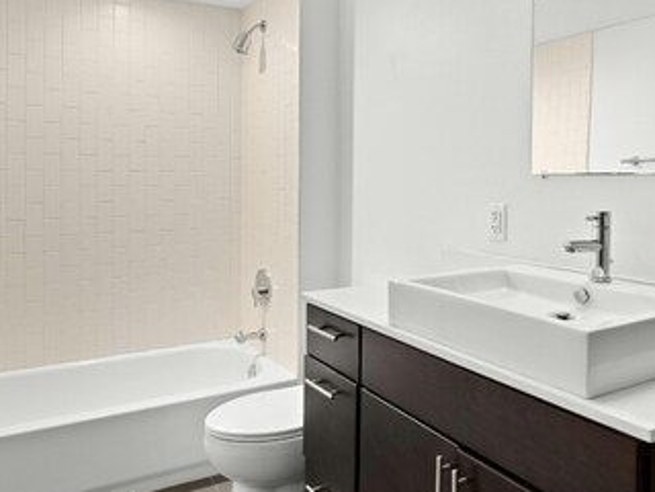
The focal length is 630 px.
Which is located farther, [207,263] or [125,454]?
[207,263]

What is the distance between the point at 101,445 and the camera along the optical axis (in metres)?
2.50

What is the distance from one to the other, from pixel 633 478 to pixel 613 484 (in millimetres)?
45

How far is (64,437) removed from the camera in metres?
2.43

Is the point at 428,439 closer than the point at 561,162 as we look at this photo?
Yes

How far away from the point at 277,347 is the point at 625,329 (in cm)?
221

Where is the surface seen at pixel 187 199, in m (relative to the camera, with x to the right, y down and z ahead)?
(-0.74, -0.25, 3.35)

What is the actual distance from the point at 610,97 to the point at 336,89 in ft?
4.92

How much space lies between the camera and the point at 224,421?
222 cm

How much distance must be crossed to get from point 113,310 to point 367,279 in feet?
4.54

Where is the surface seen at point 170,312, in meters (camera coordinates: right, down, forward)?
(-0.82, 0.34, 3.39)

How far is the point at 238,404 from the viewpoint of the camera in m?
2.36

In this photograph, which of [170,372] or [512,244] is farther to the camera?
[170,372]

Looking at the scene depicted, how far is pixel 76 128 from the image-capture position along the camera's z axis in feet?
10.1

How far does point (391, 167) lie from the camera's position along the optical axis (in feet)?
8.15

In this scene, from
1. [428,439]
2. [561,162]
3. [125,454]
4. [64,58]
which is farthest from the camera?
[64,58]

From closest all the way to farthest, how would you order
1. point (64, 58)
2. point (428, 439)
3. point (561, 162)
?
point (428, 439), point (561, 162), point (64, 58)

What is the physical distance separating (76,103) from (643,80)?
256 cm

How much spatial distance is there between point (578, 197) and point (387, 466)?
87cm

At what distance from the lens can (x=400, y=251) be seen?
245 cm

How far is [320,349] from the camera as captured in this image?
188cm

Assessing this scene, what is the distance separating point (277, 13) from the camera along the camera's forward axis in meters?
2.98

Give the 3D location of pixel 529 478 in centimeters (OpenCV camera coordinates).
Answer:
(37, 42, 115)
